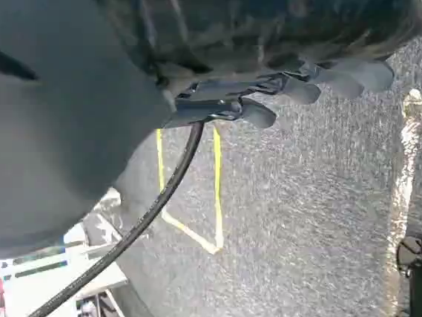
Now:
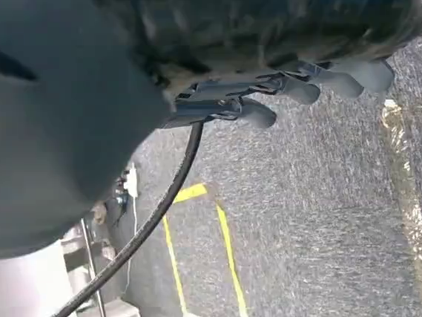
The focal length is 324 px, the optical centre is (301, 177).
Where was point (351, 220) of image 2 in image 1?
[340, 190]
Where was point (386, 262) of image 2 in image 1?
[361, 237]
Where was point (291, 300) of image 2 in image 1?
[265, 237]
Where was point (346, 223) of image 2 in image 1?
[336, 190]
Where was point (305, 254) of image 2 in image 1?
[289, 203]
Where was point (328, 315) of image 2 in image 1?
[296, 262]
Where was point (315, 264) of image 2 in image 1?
[296, 215]
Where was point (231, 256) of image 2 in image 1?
[218, 179]
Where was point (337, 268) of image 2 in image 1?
[316, 226]
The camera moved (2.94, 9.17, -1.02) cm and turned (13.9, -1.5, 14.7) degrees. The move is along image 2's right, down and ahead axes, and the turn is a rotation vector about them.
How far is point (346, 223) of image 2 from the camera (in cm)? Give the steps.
Match in image 1: (336, 190)
Lens distortion: small
Without the rotation = (336, 190) rotated by (-13.9, 1.5, -14.7) degrees = (359, 259)
Disparity in y = 259 - 223 = 36 px
Pixels from centre = 259 - 177 = 82 px
Depth = (focal length · move down - pixels from centre · move ahead) / disparity = (324 · 9.17 - 82 · (-1.02)) / 36 = (2971.08 - (-83.64)) / 36 = 3054.72 / 36 = 84.9 cm
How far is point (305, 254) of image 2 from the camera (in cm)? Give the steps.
Match in image 1: (289, 203)
Lens distortion: small
Without the rotation = (289, 203) rotated by (-13.9, 1.5, -14.7) degrees = (315, 286)
Disparity in y = 286 - 254 = 32 px
Pixels from centre = 286 - 177 = 109 px
Depth = (focal length · move down - pixels from centre · move ahead) / disparity = (324 · 9.17 - 109 · (-1.02)) / 32 = (2971.08 - (-111.18)) / 32 = 3082.26 / 32 = 96.3 cm
